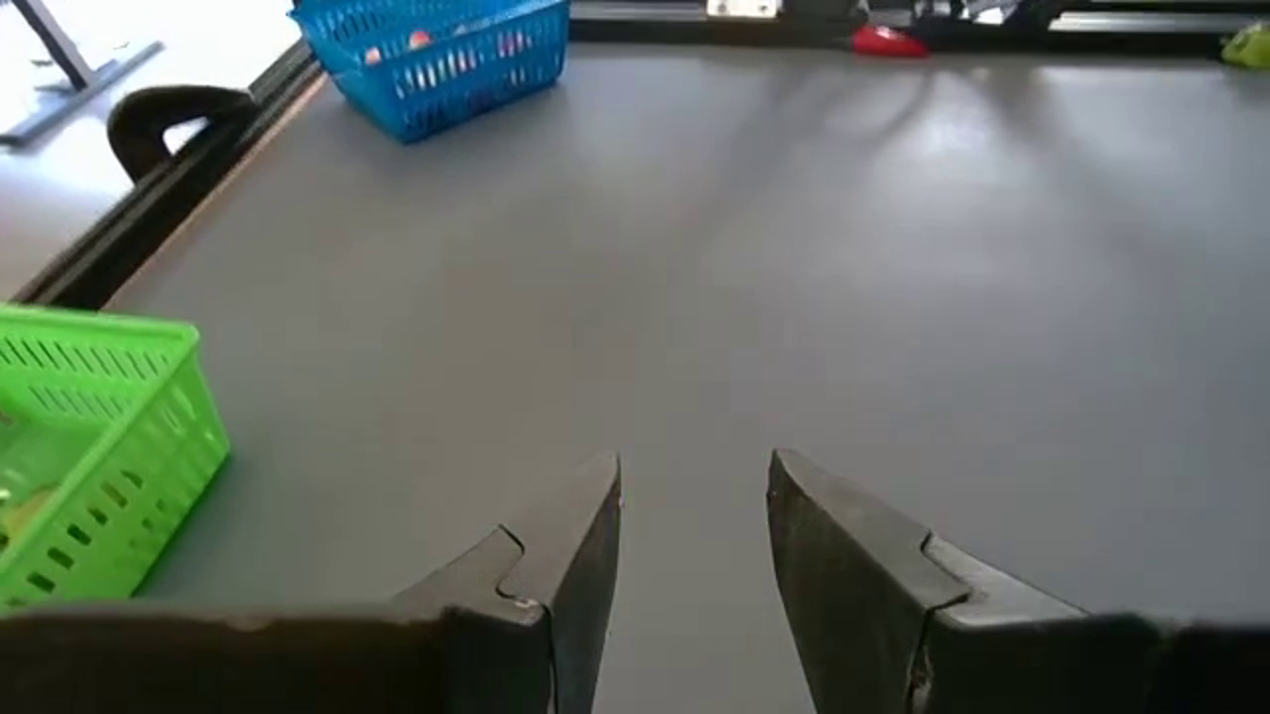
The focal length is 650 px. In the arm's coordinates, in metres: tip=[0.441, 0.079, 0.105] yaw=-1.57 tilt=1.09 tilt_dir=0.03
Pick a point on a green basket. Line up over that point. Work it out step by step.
Green basket: at (90, 461)
Where the gripper would land: (693, 680)
Offset right in the image ≈ -0.171 m
Offset up in the image ≈ 0.041 m
Image right, in the arm's axes = (cos(yaw), sin(yaw)) = (cos(-1.57), sin(-1.57)) = (0.001, -1.000)
Image up, in the arm's axes = (-sin(yaw), cos(yaw)) = (1.000, 0.001)
Move = offset right · image right + offset up · image up = -0.171 · (0.001, -1.000) + 0.041 · (1.000, 0.001) = (0.041, 0.171) m
Goal = tip + move = (0.441, 0.079) + (0.041, 0.171) = (0.482, 0.250) m
Length of the move = √(0.041² + 0.171²) = 0.176 m
Already lined up (within 0.02 m)? 0.176 ≥ 0.02, so no
